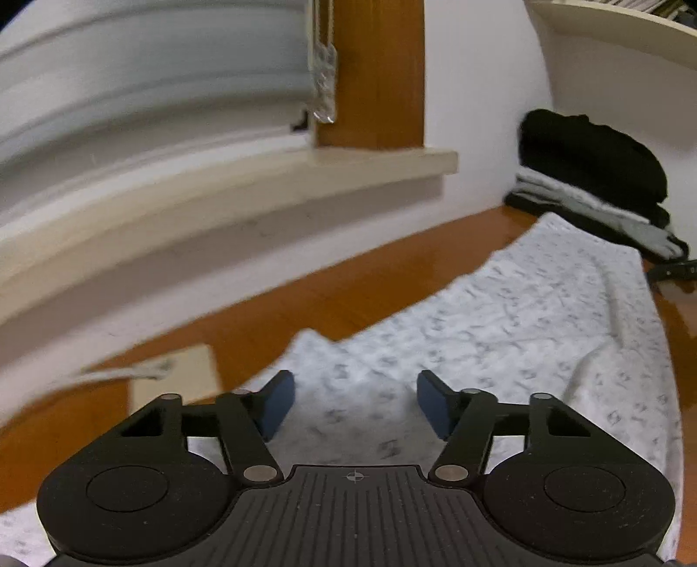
I need the actual distance from the point at (408,235) to the point at (458,469), not the on-screen one. No need to be exact. Reply in plain English.
Answer:
The distance is about 37 centimeters.
Give the depth of the point at (102,122) relative to the camera. No need to be exact. Reply in plain English.
Answer:
Estimated at 18 centimeters.
In this picture, how far from the camera is the point at (408,235)? No need to be exact. Reply in plain English.
Answer:
Roughly 41 centimeters.
How far apart, point to point, are the point at (316,237) and the point at (339,397)? No need to be exact. Reply in plain English.
Answer:
Approximately 18 centimeters.
I need to know: is the point at (356,288) nearer the camera than the point at (339,397) is? Answer yes or no.
Answer:
no
